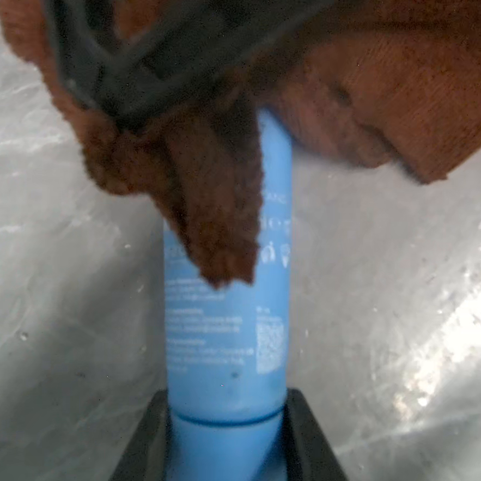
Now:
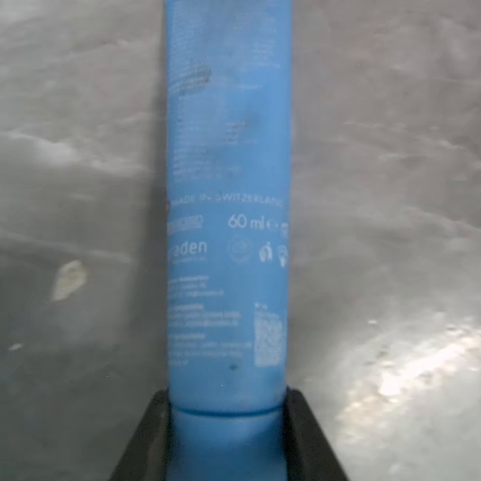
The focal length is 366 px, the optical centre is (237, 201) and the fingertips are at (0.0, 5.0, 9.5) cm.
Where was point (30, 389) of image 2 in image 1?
out of view
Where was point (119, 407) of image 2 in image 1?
[35, 364]
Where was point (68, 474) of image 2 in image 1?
[7, 444]
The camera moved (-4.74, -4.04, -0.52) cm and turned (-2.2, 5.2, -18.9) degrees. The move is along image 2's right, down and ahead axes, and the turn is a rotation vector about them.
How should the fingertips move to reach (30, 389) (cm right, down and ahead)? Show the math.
Match in image 1: out of view, so can't triangulate
Depth ≈ 11.5 cm
Right of the camera ≈ -6.5 cm
Down from the camera ≈ 5.5 cm
Offset = (right, down, depth) − fingertips = (-6.5, 5.5, 11.5) − (0.0, 5.0, 9.5) = (-6.5, 0.5, 2.0) cm
Between the fingers? no
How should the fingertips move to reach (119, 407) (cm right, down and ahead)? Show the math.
Match in image 1: (35, 364)
Lens distortion: small
Corrected for the turn = (35, 364) rotated by (2.2, -5.2, 18.9) degrees = (-50, 274)
Disparity in x = -50 − 119 = -169 px
Pixels from centre = -50 − 237 = -287 px
Depth = (focal length × move right − pixels from centre × move ahead) ÷ disparity = (366 × (-4.74) − (-287) × (-0.52)) ÷ (-169) = (-1734.84 − 149.24) ÷ (-169) = -1884.08 ÷ (-169) = 11.1 cm
Right of the camera ≈ -3.6 cm
Down from the camera ≈ 5.9 cm
Offset = (right, down, depth) − fingertips = (-3.6, 5.9, 11.1) − (0.0, 5.0, 9.5) = (-3.6, 0.9, 1.6) cm
Between the fingers? maybe
